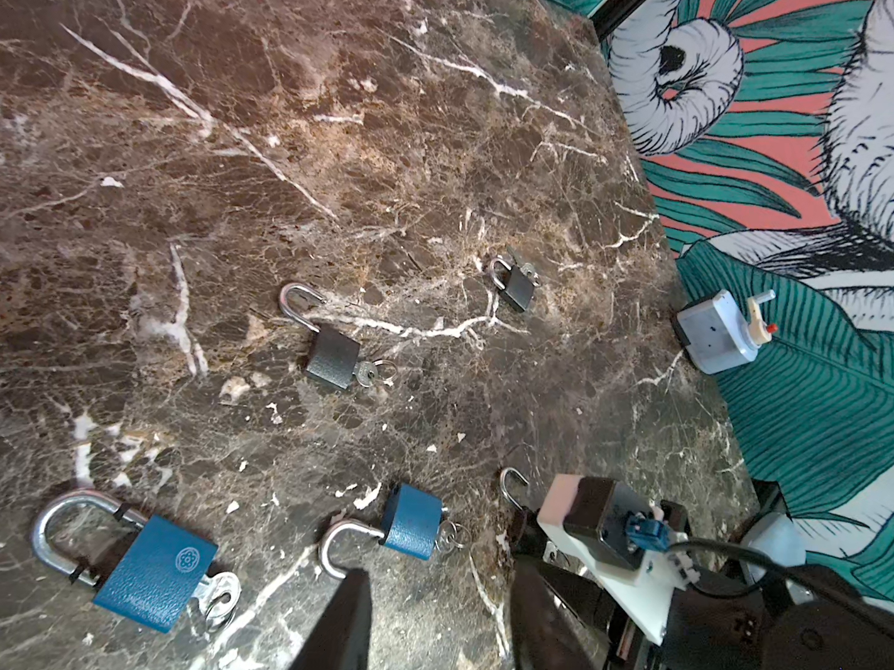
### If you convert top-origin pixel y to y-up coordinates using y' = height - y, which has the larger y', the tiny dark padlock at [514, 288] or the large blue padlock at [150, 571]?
the tiny dark padlock

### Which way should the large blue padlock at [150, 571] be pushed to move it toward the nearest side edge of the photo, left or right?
left

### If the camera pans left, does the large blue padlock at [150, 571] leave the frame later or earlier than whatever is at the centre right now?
later

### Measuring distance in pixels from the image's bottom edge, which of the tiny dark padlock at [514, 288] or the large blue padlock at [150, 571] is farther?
the tiny dark padlock

